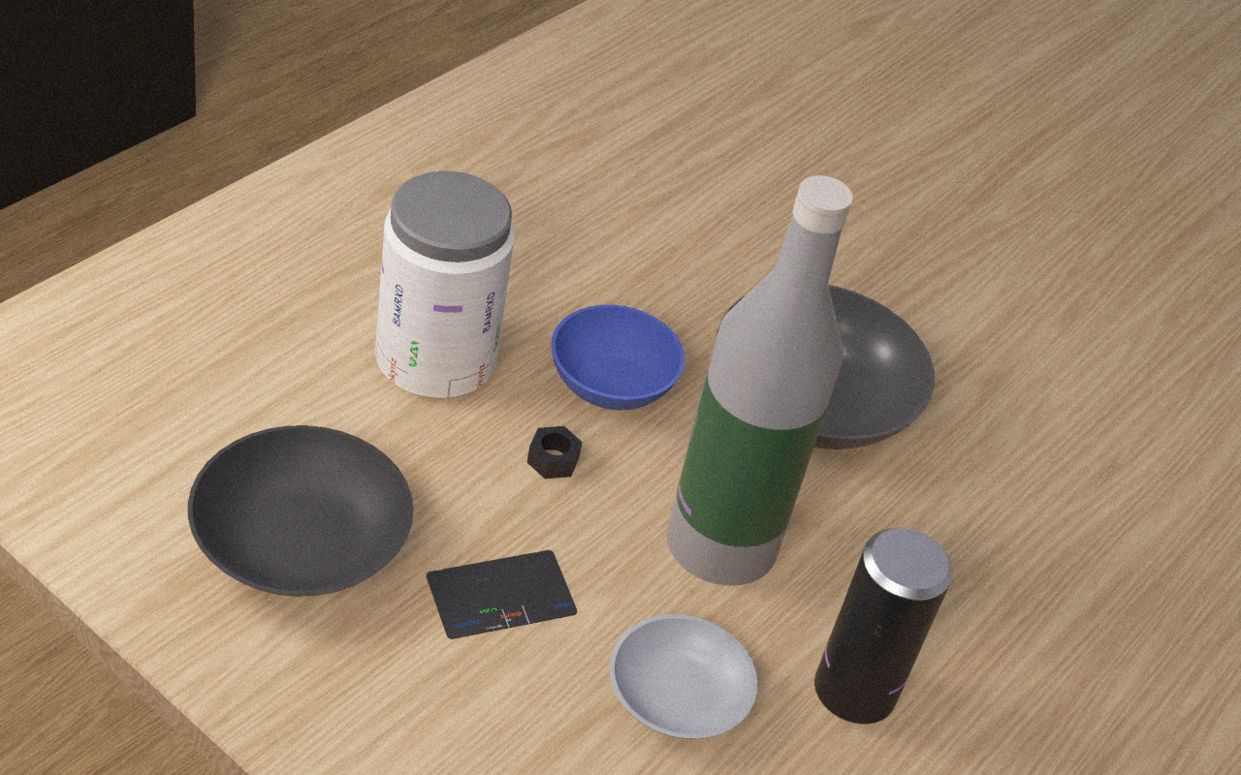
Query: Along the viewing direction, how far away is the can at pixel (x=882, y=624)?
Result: Approximately 102.7 centimeters
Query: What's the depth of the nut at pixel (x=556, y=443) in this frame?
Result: Approximately 121.9 centimeters
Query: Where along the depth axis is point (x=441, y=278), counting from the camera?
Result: Approximately 115.5 centimeters
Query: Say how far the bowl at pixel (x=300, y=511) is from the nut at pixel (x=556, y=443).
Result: Approximately 18.3 centimeters
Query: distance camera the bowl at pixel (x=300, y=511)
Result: Approximately 114.7 centimeters
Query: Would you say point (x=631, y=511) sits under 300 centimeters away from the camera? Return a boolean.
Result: True
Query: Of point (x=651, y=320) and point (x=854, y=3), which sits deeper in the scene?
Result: Point (x=854, y=3)
